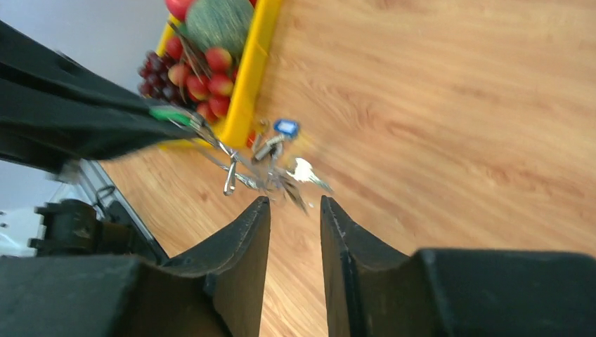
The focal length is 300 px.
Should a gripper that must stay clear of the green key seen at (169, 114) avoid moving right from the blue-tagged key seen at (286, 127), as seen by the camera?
no
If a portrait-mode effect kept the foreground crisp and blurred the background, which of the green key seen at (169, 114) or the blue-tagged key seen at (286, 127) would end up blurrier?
the blue-tagged key
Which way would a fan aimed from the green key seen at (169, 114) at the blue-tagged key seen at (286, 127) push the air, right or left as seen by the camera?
right
